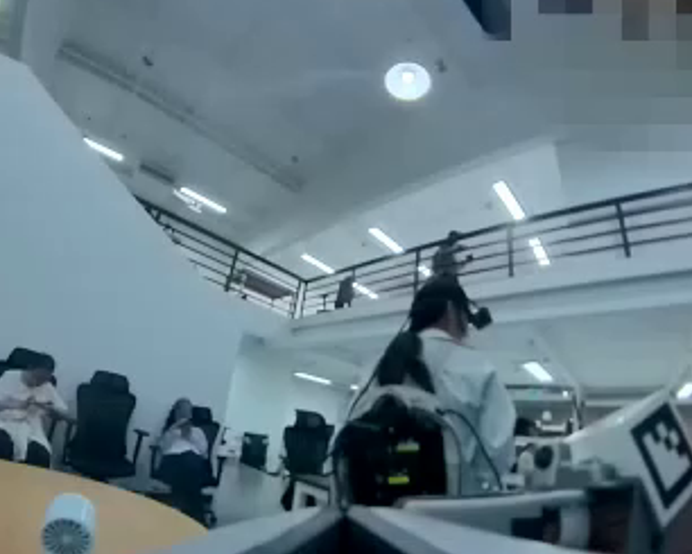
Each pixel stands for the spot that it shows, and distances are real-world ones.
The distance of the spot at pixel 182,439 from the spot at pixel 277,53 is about 15.5 ft.
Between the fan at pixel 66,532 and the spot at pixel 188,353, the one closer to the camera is the fan at pixel 66,532.
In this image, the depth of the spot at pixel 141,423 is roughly 8.0 ft.
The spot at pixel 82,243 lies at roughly 8.0 ft from the camera.
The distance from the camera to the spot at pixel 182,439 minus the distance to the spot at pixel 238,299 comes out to -9.9 ft.
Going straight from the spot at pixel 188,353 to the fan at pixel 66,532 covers 10.0 ft.
